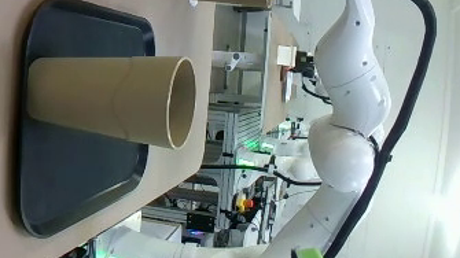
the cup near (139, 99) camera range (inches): 16.8
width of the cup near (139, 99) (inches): 2.8
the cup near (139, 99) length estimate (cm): 16.7
